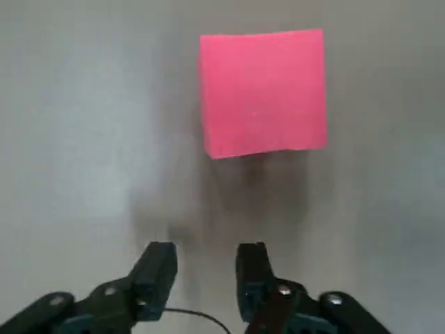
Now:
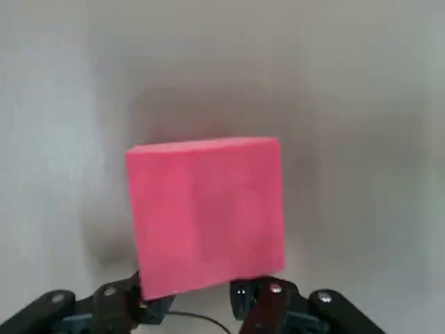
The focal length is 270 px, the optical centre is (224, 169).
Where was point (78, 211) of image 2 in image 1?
[153, 108]
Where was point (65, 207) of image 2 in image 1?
[143, 103]
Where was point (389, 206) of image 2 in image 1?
[423, 139]
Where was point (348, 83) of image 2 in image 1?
[391, 17]
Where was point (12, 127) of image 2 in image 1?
[111, 34]
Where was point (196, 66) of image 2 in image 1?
out of view
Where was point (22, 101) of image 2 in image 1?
[119, 13]
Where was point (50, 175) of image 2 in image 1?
[134, 75]
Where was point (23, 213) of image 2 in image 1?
[112, 104]
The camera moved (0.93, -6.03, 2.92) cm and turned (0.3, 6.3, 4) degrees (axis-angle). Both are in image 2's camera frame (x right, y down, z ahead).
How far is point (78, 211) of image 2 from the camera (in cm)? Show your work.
Match in image 1: (153, 108)
Lens distortion: small
Without the rotation = (153, 108) rotated by (-0.3, -6.3, -4) degrees = (116, 114)
Parallax in y = 114 − 211 = -97 px
Pixels from centre = 114 − 169 = -55 px
Depth = (focal length × move down − pixels from centre × move ahead) / parallax = (270 × (-6.03) − (-55) × 2.92) / (-97) = (-1628.1 − (-160.6)) / (-97) = -1467.5 / (-97) = 15.1 cm
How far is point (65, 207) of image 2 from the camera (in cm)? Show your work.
Match in image 1: (143, 103)
Lens distortion: small
Without the rotation = (143, 103) rotated by (-0.3, -6.3, -4) degrees = (105, 109)
Parallax in y = 109 − 207 = -98 px
Pixels from centre = 109 − 169 = -60 px
Depth = (focal length × move down − pixels from centre × move ahead) / parallax = (270 × (-6.03) − (-60) × 2.92) / (-98) = (-1628.1 − (-175.2)) / (-98) = -1452.9 / (-98) = 14.8 cm
